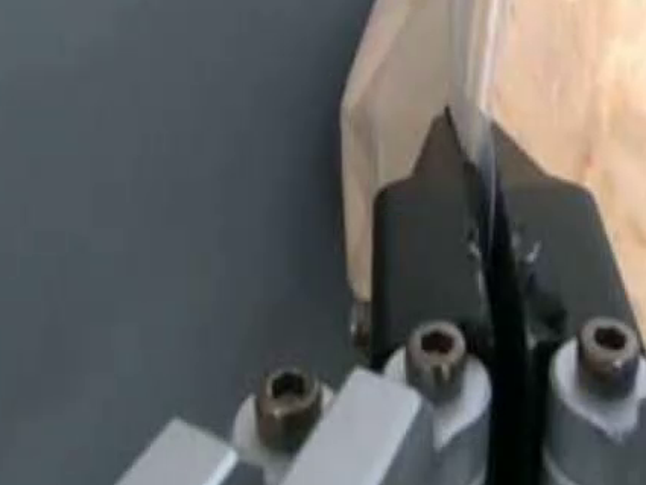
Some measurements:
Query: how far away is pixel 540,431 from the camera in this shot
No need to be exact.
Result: 10cm.
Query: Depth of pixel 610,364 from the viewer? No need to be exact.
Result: 9cm.
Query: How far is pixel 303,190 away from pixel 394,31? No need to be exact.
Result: 5cm.
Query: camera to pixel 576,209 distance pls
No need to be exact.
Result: 12cm.
